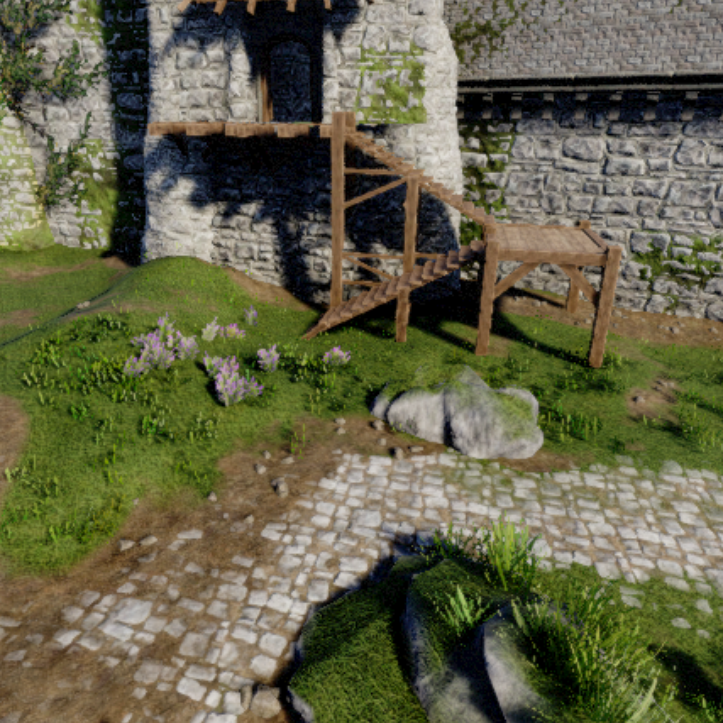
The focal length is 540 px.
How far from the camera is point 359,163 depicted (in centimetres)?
1772

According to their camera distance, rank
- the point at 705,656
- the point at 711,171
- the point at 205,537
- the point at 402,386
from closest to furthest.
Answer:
the point at 705,656, the point at 205,537, the point at 402,386, the point at 711,171

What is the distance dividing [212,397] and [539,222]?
13150 millimetres

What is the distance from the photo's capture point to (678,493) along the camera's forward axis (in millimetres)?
10754

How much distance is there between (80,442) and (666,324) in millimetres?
17379

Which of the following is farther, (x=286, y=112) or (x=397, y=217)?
(x=286, y=112)

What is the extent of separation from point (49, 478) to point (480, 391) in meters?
8.56

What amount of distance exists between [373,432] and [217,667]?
236 inches

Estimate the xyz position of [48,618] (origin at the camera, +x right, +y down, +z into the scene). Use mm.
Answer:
(-4215, 3406, 7470)

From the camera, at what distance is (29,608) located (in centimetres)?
761

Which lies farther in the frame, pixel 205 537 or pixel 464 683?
pixel 205 537

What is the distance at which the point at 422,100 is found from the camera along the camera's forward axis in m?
16.6

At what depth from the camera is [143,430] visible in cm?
1077

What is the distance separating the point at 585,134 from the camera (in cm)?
1758

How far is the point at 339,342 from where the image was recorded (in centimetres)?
1653

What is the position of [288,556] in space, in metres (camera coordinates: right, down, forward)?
(-1.18, 3.03, 8.94)

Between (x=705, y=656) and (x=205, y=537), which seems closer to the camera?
(x=705, y=656)

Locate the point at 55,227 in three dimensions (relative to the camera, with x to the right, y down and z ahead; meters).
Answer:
(-14.46, -6.34, 24.26)

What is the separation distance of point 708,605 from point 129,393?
11109 mm

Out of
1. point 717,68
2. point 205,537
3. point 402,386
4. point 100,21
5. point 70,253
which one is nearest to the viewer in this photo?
point 205,537

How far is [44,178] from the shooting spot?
23019 millimetres

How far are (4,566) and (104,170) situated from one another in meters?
19.5

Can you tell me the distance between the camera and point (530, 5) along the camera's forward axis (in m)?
16.3
